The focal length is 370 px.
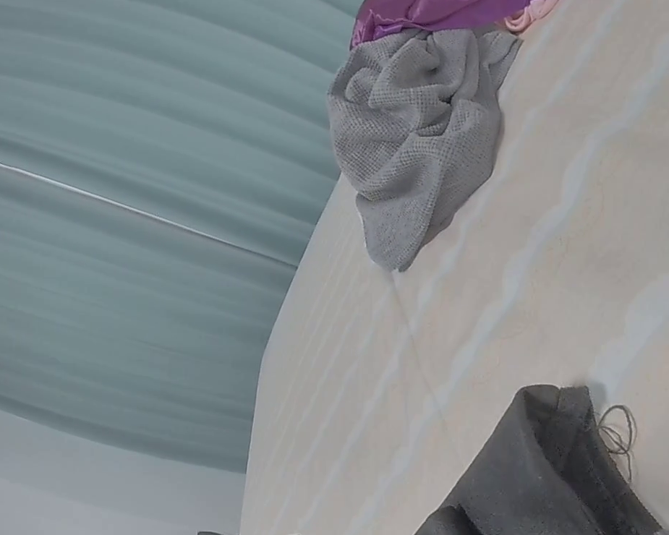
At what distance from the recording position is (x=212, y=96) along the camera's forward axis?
4.728ft

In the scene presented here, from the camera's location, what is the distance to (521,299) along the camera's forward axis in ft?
0.528

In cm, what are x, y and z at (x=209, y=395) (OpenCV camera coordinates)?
(-73.4, 67.4, 210.0)

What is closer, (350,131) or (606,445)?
(606,445)

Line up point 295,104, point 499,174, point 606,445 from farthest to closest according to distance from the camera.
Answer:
1. point 295,104
2. point 499,174
3. point 606,445

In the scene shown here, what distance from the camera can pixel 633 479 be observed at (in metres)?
0.074

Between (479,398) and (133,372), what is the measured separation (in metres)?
2.236

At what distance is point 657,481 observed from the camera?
67mm

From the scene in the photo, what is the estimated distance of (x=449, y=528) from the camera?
0.402ft

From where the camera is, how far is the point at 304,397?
548mm

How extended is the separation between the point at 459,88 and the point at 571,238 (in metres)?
0.180

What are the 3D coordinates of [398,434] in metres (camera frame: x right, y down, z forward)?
(0.038, 0.107, 0.228)

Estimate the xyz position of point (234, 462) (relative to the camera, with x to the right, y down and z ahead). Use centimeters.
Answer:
(-74.1, 124.4, 238.6)

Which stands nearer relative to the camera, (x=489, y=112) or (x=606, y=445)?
(x=606, y=445)

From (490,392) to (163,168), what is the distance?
1.663 meters

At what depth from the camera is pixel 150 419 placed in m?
2.158

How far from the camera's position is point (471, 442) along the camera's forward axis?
0.510ft

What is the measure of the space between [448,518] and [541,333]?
0.089m

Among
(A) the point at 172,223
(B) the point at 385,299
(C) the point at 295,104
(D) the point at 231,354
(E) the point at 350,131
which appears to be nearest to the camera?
(E) the point at 350,131

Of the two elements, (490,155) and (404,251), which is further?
(404,251)

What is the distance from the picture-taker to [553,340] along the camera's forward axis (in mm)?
131

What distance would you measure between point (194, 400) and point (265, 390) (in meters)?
1.212

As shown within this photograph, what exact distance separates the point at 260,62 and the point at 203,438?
2035 millimetres
